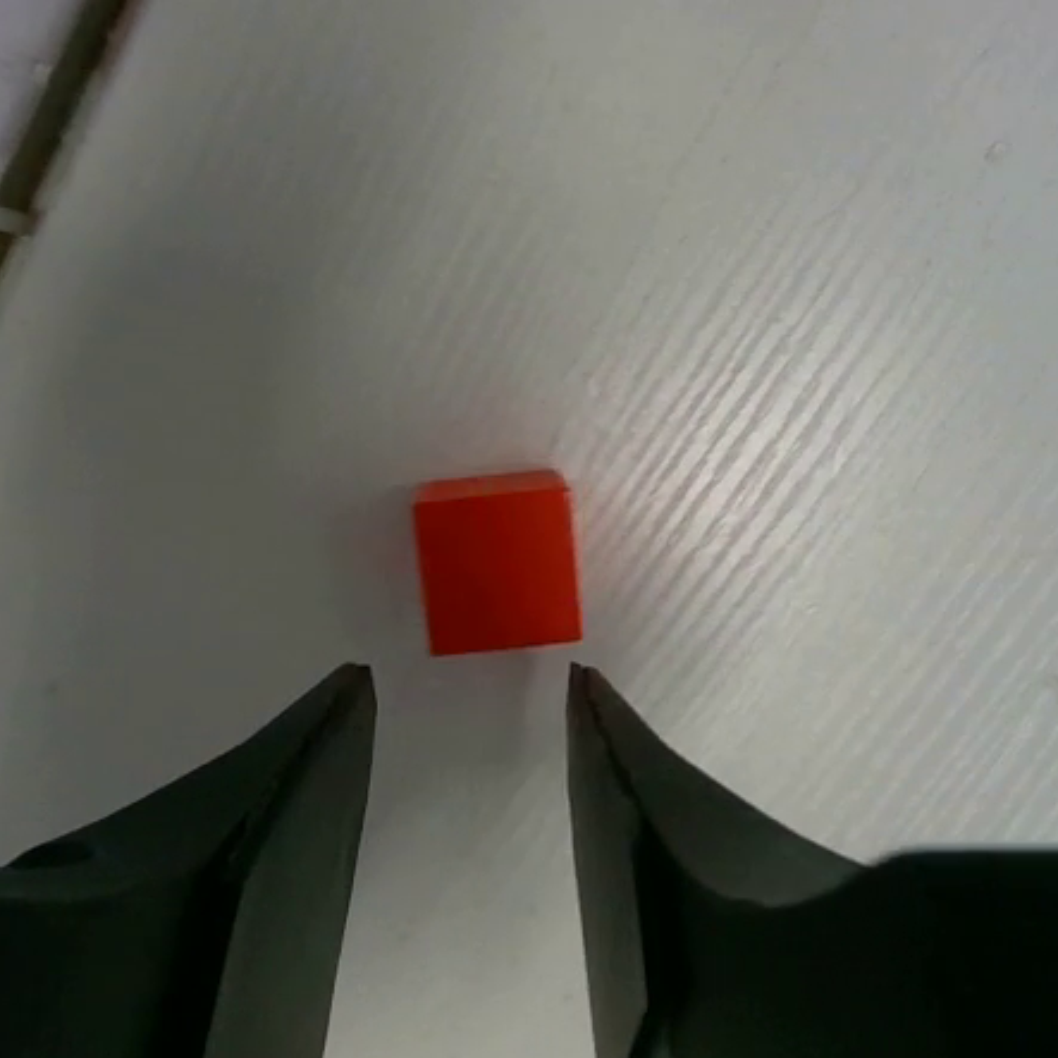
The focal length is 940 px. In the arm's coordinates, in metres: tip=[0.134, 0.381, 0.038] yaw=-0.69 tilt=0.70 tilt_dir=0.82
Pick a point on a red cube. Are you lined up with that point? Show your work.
Red cube: at (493, 536)
Where the gripper would land if lowered straight down: (466, 651)
Gap right in the image ≈ 0.004 m
Gap up in the image ≈ 0.025 m
Image right, in the arm's axes = (cos(yaw), sin(yaw)) = (cos(-0.69), sin(-0.69)) = (0.771, -0.637)
Image up, in the arm's axes = (-sin(yaw), cos(yaw)) = (0.637, 0.771)
Move = gap right * image right + gap up * image up = 0.004 * (0.771, -0.637) + 0.025 * (0.637, 0.771) = (0.019, 0.017) m
Goal = tip + move = (0.134, 0.381) + (0.019, 0.017) = (0.153, 0.398) m
Length of the move = sqrt(0.019^2 + 0.017^2) = 0.025 m
Lined up (within 0.02 m)? 0.025 >= 0.02, so no
